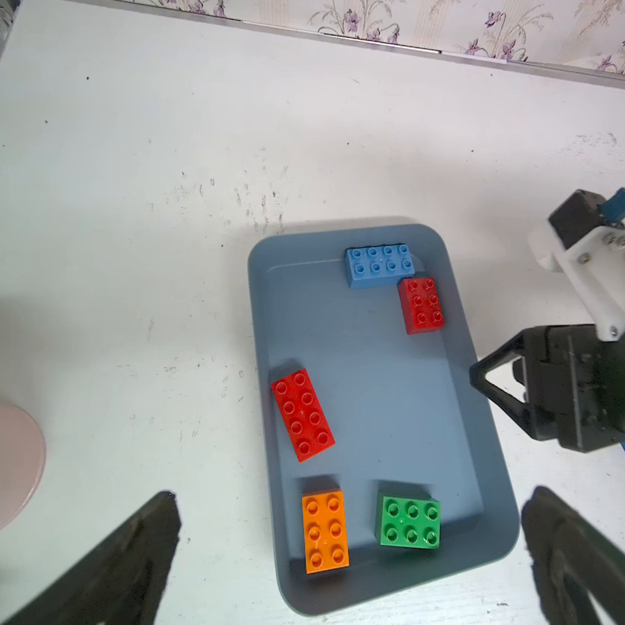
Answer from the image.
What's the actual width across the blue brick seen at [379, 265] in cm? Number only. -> 3.7
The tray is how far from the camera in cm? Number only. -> 32.3
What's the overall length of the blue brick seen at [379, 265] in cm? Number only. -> 6.7
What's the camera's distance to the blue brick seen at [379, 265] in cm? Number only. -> 34.2
